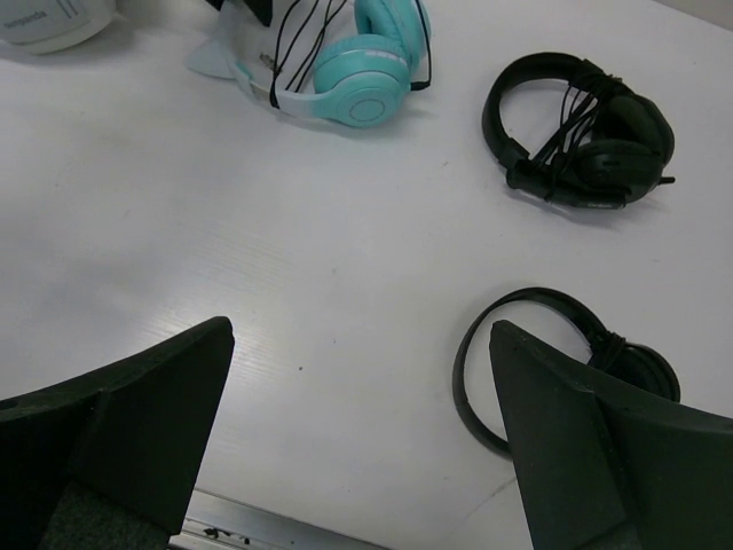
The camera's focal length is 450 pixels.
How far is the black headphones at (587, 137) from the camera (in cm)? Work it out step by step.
Physical size: about 17.7 cm
Edge pixels: (485, 103), (666, 163)
Size in pixels = sqrt((666 - 485)^2 + (163 - 103)^2) = 191 px
Distance from the camera = focal length * physical size / size in pixels = 450 * 17.7 / 191 = 41.7 cm
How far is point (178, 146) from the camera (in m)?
0.41
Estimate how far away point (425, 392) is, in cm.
37.7
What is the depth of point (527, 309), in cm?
41.3
